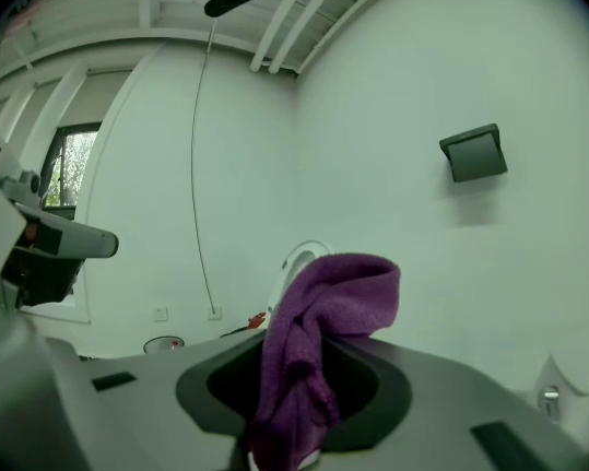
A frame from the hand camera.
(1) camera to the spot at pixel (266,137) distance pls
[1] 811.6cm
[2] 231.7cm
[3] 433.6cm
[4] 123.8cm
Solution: 4
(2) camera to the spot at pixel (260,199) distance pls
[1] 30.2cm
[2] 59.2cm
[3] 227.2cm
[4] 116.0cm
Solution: 4
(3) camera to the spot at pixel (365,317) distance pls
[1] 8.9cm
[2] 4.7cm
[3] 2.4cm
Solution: 1
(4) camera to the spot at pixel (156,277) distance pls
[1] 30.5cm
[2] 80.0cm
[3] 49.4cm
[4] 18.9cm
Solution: 2
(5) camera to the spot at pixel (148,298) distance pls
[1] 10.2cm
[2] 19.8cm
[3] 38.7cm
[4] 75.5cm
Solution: 4
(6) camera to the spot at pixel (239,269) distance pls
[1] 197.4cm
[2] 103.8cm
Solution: 2
